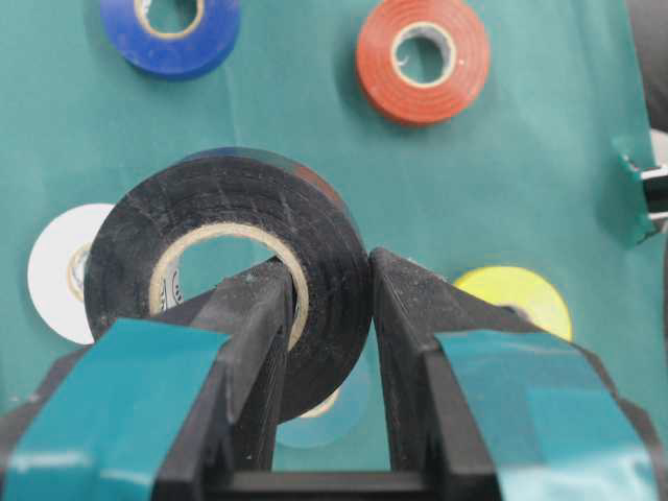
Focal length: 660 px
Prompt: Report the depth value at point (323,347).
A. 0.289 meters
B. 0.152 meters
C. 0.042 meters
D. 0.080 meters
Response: B

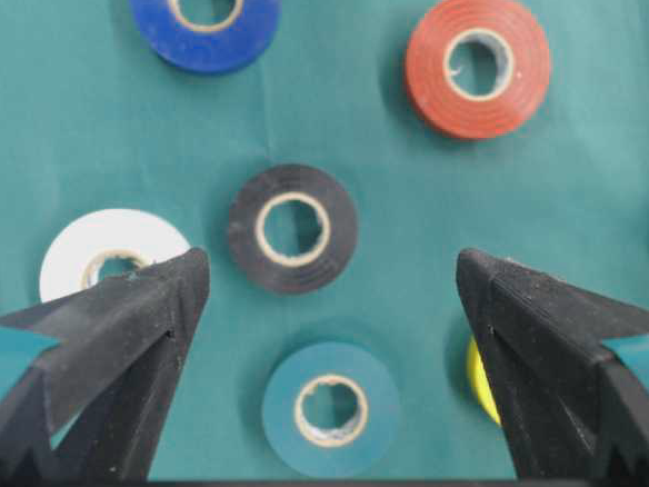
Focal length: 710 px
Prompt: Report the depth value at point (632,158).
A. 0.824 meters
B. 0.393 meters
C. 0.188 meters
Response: B

